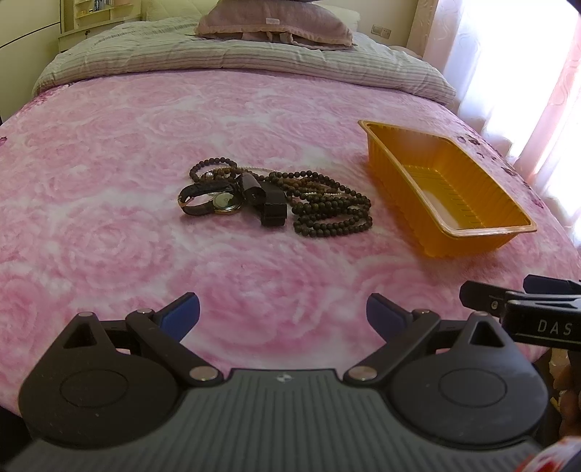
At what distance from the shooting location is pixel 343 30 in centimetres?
66.7

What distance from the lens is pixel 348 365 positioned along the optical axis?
0.598 ft

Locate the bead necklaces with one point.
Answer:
[329,207]

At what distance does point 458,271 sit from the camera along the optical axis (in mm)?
269

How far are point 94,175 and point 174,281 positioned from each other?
0.220 meters

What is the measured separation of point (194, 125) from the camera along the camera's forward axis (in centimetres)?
42.8

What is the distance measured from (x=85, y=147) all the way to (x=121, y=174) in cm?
12.8

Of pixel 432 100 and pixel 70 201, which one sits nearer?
pixel 70 201

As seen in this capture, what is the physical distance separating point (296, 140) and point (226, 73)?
0.389 meters

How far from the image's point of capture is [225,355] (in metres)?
0.175

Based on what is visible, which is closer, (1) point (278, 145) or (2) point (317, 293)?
(2) point (317, 293)

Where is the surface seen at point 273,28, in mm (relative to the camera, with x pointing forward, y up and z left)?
(633, 592, 32)

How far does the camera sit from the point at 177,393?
5.1 centimetres

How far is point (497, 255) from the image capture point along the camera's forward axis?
29.7 cm

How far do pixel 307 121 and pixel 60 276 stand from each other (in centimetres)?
47.8

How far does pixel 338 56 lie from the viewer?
686mm

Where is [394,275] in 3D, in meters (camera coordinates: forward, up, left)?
(0.256, -0.046, -0.111)

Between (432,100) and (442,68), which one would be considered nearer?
(432,100)
